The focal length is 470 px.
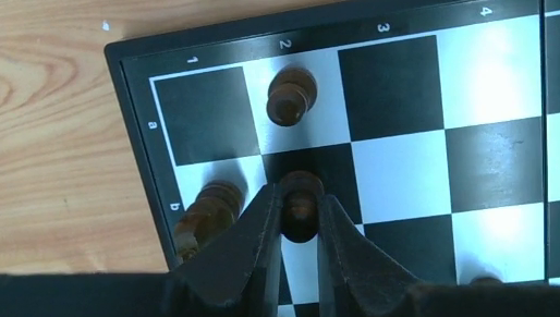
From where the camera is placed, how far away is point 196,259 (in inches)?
3.51

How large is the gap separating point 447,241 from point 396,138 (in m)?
0.04

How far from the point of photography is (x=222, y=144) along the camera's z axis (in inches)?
6.56

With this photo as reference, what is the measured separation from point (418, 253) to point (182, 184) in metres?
0.09

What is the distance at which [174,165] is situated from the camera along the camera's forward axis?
172mm

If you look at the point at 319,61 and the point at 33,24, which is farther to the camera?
the point at 33,24

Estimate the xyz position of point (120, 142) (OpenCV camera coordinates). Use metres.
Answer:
(-0.063, -0.007, 0.189)

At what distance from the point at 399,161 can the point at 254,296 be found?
103 mm

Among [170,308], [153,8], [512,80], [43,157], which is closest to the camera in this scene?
[170,308]

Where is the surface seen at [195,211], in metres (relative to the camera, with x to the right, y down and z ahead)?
(-0.026, 0.017, 0.149)

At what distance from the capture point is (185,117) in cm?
16.5

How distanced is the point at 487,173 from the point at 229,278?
0.11m

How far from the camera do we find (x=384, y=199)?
0.17 metres

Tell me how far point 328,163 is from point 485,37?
6.5 cm

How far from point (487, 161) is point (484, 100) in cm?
2.1

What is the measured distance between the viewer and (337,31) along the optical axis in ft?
0.49

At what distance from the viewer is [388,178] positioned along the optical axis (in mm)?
163

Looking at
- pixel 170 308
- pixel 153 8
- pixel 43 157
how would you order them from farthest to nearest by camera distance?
pixel 43 157 → pixel 153 8 → pixel 170 308

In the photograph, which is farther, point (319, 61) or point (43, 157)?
point (43, 157)

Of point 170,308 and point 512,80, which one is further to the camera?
point 512,80

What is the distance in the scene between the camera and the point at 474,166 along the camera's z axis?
0.518 ft

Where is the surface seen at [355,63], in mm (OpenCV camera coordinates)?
(25, -31, 151)

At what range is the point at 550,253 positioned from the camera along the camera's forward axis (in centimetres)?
16.5
